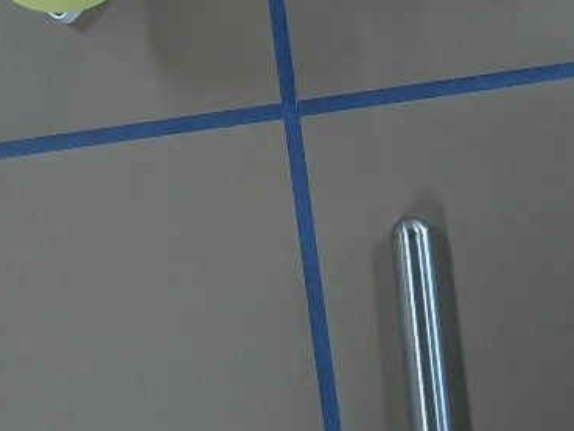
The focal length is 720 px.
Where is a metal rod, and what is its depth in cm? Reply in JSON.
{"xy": [414, 243], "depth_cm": 41.9}
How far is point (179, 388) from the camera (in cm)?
42.4
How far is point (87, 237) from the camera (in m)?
0.432
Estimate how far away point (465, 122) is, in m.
0.441
